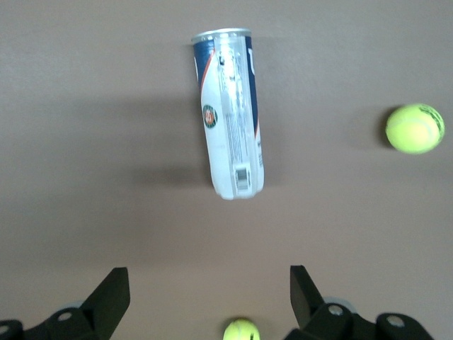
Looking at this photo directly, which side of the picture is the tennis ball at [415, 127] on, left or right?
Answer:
right
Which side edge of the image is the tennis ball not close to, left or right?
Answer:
left
